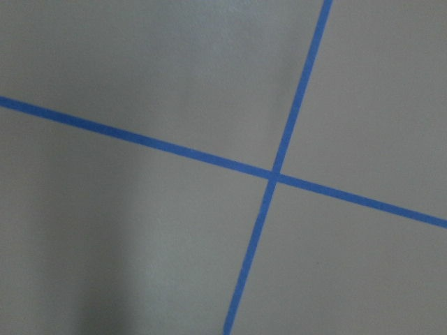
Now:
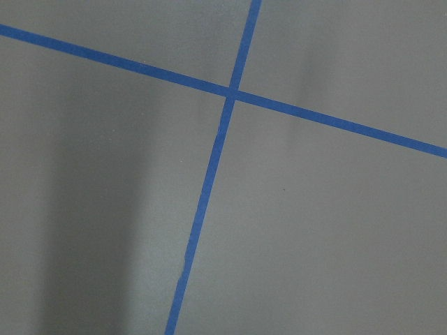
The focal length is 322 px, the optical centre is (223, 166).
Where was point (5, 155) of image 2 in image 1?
[68, 258]
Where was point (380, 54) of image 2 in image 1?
[409, 157]
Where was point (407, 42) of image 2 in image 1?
[431, 147]
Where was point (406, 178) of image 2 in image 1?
[430, 264]
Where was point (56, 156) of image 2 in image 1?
[119, 257]
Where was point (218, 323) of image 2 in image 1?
out of view
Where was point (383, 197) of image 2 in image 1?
[410, 282]
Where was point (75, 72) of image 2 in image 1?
[140, 178]
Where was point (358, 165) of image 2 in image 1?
[390, 255]
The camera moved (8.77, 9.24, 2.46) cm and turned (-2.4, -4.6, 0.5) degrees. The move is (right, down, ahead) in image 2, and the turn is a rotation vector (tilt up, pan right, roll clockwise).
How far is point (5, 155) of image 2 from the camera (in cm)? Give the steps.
Match in image 1: (68, 258)
Lens distortion: small
Corrected for the turn = (68, 258) rotated by (2.4, 4.6, -0.5) degrees = (101, 242)
Disparity in x = 101 - 5 = 96 px
Pixels from centre = 101 - 223 = -122 px
Depth = (focal length * move right - pixels from centre * move ahead) / disparity = (322 * 8.77 - (-122) * 2.46) / 96 = (2823.94 - (-300.12)) / 96 = 3124.06 / 96 = 32.5 cm
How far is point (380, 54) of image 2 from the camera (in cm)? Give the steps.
Match in image 1: (409, 157)
Lens distortion: small
Corrected for the turn = (409, 157) rotated by (2.4, 4.6, -0.5) degrees = (446, 141)
Disparity in y = 141 - 54 = 87 px
Pixels from centre = 141 - 166 = -25 px
Depth = (focal length * move down - pixels from centre * move ahead) / disparity = (322 * 9.24 - (-25) * 2.46) / 87 = (2975.28 - (-61.5)) / 87 = 3036.78 / 87 = 34.9 cm
